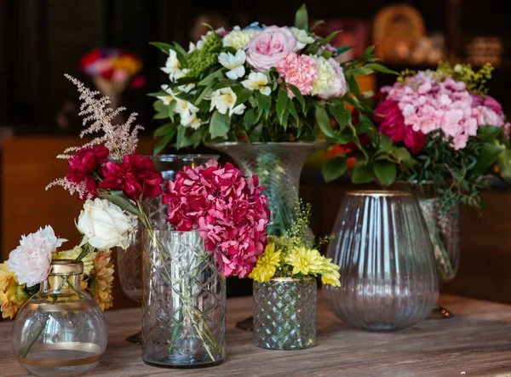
What is the depth value of the pedestal glass vase at (157, 220)? Reply in plain English.
Answer: From the lens, the pedestal glass vase at (157, 220) is about 7.3 feet away.
Identify whichever of the spot at pixel (211, 185) and the pink hydrangea at (444, 107) lies farther from the camera. Reply in plain English.
Answer: Between the spot at pixel (211, 185) and the pink hydrangea at (444, 107), the more distant from the lens is the pink hydrangea at (444, 107).
Along the viewing direction, how far away is the flower bouquet at (261, 101)? Reply in plain English.
Answer: The flower bouquet at (261, 101) lies at roughly 7.3 feet from the camera.
